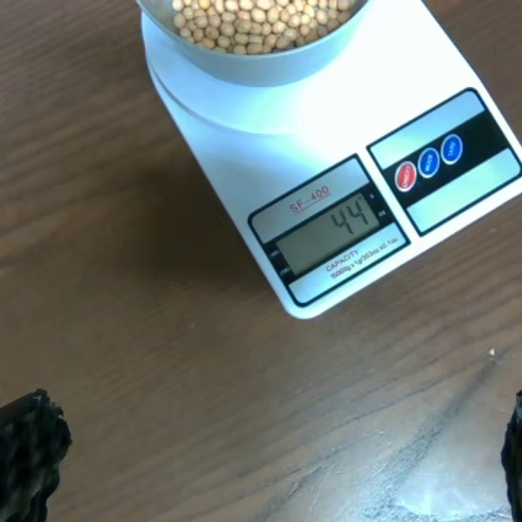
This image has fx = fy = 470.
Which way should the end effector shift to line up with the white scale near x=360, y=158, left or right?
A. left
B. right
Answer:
B. right
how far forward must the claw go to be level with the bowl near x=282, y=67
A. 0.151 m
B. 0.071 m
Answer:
A. 0.151 m
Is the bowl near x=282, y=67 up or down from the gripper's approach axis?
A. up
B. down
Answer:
A. up
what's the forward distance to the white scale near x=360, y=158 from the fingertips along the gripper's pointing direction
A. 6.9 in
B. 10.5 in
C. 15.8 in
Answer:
A. 6.9 in
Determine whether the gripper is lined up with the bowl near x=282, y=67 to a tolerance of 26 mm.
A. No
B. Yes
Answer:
A. No
